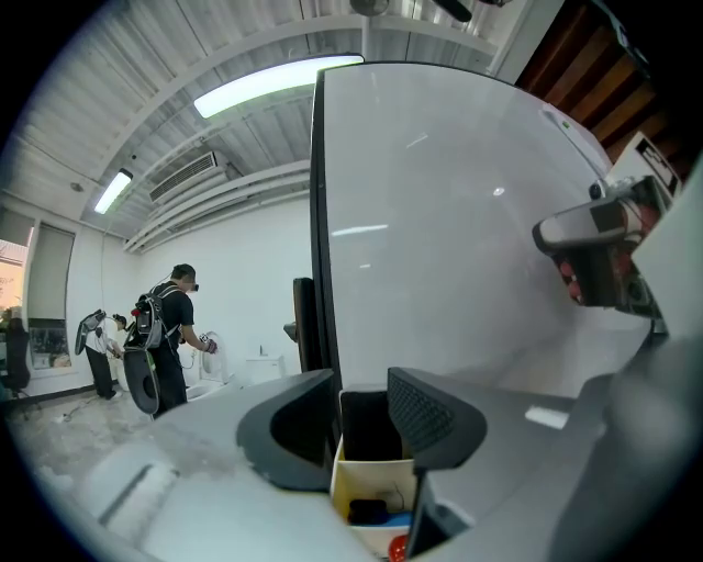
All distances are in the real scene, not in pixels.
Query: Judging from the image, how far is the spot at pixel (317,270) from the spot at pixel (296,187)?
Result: About 200.9 centimeters.
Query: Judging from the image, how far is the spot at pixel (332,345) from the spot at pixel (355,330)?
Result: About 3.0 centimeters.
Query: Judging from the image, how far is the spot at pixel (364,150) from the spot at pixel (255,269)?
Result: About 187.5 centimeters.
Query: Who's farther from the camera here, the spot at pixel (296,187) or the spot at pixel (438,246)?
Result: I think the spot at pixel (296,187).
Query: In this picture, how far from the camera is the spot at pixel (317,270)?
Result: That's 18.1 centimeters.
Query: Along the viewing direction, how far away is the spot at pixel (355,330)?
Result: About 17.7 centimeters from the camera.
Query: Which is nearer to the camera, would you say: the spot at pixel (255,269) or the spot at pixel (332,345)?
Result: It looks like the spot at pixel (332,345) is nearer.
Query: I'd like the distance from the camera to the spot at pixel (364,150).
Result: Close to 19.7 centimeters.
